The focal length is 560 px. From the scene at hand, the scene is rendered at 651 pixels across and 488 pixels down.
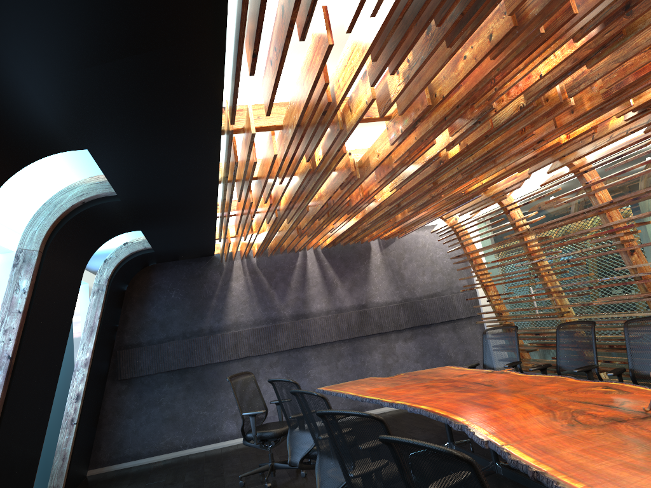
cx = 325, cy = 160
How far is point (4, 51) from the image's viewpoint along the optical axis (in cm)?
241

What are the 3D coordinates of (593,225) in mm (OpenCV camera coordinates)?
(3682, 892, 7661)

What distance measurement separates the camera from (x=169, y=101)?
3.19 meters

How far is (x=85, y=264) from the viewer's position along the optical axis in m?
6.23

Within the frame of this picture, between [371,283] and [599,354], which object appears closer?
[599,354]

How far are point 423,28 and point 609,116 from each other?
9.15ft

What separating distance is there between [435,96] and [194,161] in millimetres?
1910

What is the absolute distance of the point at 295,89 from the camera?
3438 millimetres

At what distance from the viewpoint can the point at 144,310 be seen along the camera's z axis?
9337mm

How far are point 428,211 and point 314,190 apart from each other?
3013mm

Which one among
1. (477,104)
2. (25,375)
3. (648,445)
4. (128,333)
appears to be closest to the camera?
(648,445)

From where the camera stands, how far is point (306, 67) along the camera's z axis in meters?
3.06

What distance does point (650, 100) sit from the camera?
434cm

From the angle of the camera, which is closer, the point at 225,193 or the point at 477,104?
the point at 477,104

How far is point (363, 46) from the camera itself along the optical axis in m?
2.72

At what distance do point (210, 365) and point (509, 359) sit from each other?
191 inches

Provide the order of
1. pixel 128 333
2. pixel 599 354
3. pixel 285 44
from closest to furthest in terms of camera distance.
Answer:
pixel 285 44 → pixel 599 354 → pixel 128 333

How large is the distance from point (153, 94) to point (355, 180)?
105 inches

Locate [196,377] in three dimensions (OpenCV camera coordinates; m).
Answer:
(-2.12, 3.58, 9.19)

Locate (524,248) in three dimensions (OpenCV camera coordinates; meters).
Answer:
(2.67, 1.19, 7.48)

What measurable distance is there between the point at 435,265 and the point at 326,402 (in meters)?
6.86

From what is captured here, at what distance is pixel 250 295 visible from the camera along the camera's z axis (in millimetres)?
9740
